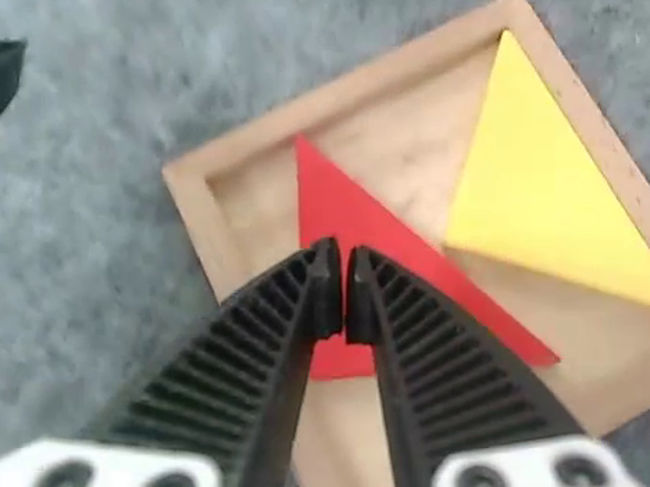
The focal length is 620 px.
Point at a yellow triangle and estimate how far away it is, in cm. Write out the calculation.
Location: (543, 190)
Opposite edges: (474, 250), (599, 171)
Size in the image = √((599 - 474)² + (250 - 171)²) = 148 px
Actual size ≈ 4.3 cm
Distance = focal length · actual size / size in the image = 620 · 4.3 / 148 = 18.0 cm
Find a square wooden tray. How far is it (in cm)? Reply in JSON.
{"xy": [197, 190], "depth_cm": 18.4}
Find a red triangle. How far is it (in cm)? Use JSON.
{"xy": [338, 199], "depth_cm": 18.3}
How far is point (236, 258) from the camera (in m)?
0.18
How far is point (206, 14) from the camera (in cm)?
20.5
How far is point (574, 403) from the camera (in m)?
0.17
